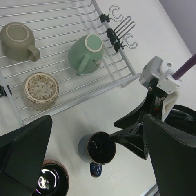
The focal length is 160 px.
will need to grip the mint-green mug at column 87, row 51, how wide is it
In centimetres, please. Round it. Something like 9 centimetres.
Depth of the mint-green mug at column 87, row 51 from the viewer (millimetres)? About 343 millimetres from the camera.
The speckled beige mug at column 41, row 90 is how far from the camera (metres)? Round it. Close to 0.30 metres.
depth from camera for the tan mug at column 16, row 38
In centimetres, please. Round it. Estimated at 29 centimetres.
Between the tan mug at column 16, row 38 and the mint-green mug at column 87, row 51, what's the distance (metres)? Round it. Roughly 0.14 metres.
